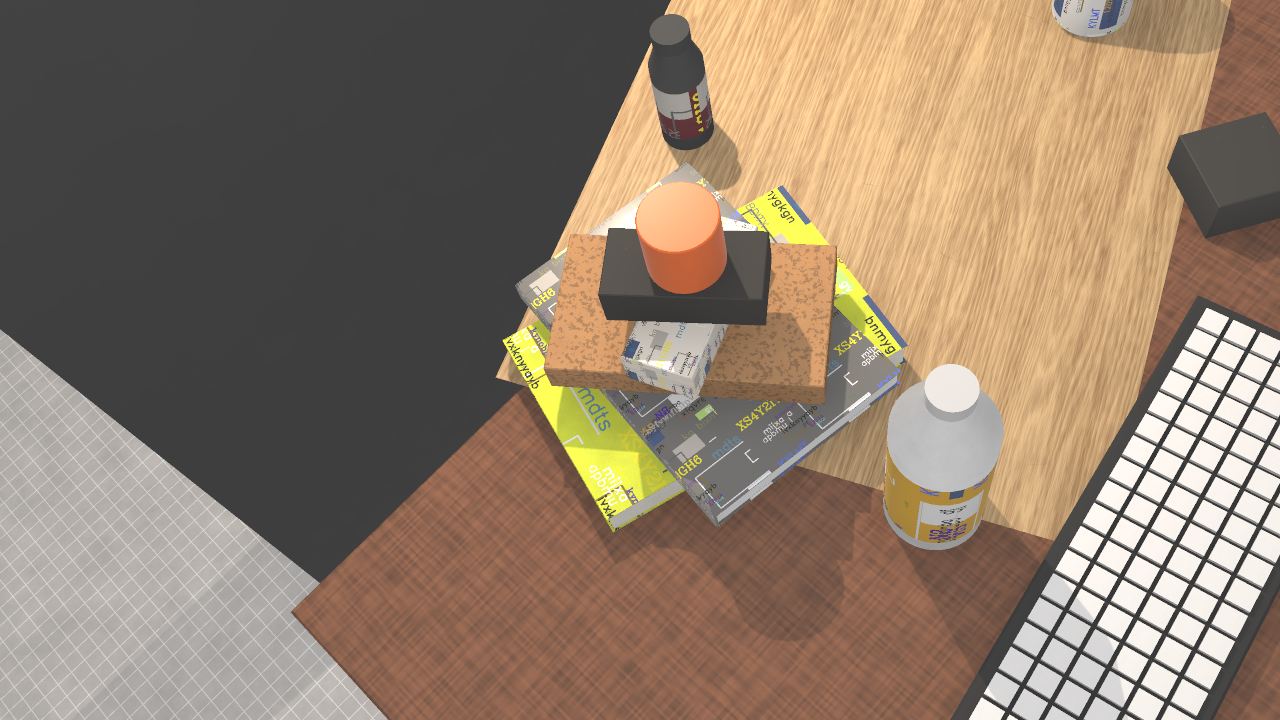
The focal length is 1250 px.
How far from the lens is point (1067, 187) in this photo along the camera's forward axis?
3.139 feet

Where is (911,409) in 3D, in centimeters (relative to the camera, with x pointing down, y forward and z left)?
(2.9, 73.2, -15.9)

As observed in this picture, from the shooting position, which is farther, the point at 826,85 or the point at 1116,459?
the point at 826,85

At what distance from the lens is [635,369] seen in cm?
83.5

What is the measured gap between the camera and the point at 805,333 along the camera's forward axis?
84.9cm

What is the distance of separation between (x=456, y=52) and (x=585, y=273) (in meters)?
0.35

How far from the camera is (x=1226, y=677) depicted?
2.517ft

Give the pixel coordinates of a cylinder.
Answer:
[681,237]

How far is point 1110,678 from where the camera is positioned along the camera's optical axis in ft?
2.54

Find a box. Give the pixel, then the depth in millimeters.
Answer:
(1229, 174), 894 millimeters

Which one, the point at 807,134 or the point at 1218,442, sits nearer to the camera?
the point at 1218,442

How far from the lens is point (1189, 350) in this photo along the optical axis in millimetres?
867

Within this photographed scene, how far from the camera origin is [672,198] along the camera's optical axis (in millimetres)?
773

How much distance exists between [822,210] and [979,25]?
8.70 inches

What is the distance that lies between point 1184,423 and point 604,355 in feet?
1.29

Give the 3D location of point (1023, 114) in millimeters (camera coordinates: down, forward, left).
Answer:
(-195, 993, -305)

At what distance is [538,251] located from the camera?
144.3cm

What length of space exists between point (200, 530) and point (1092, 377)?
52.90 inches

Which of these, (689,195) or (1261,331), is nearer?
(689,195)
